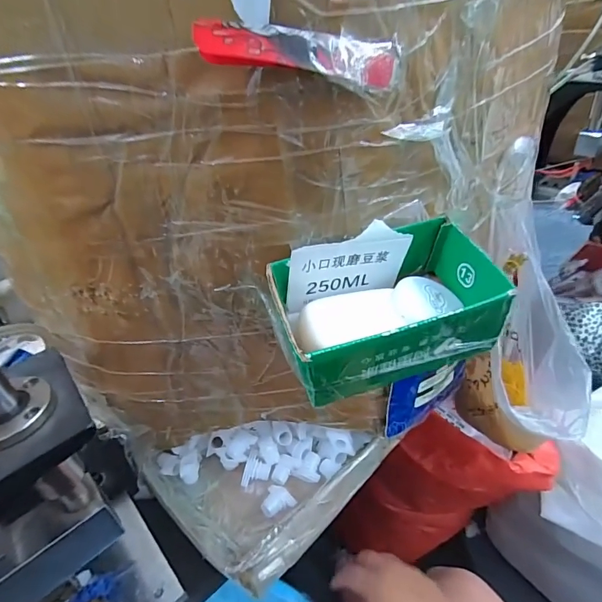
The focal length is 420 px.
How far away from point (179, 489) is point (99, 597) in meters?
0.119

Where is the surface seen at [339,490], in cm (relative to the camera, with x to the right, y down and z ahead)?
(4.2, 20.5, 45.2)

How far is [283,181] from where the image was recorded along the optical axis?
287mm

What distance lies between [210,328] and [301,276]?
115mm

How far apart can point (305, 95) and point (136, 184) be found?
0.130 metres

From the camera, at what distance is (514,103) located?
0.364 meters

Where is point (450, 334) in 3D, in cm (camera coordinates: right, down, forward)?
(9.9, 2.2, 27.8)

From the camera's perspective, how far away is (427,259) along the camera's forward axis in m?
0.342

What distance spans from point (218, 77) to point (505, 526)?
3.531 ft

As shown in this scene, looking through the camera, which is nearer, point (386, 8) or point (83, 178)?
point (386, 8)

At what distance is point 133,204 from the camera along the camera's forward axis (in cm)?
29.8

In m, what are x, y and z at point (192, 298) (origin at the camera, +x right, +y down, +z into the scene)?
(-0.091, -0.002, 0.350)

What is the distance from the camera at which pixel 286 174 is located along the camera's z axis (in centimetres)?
28.4

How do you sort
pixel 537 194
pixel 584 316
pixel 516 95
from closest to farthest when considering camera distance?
pixel 516 95 → pixel 584 316 → pixel 537 194

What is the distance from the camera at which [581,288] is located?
109.1 centimetres

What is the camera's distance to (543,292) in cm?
45.2

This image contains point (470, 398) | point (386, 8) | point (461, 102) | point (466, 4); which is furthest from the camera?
point (470, 398)

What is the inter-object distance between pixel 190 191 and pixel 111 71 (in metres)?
0.081

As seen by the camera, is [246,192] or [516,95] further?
[516,95]

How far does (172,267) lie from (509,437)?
435mm

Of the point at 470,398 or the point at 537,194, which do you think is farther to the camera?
the point at 537,194

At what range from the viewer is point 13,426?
0.252 metres

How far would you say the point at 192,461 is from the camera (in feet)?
1.642
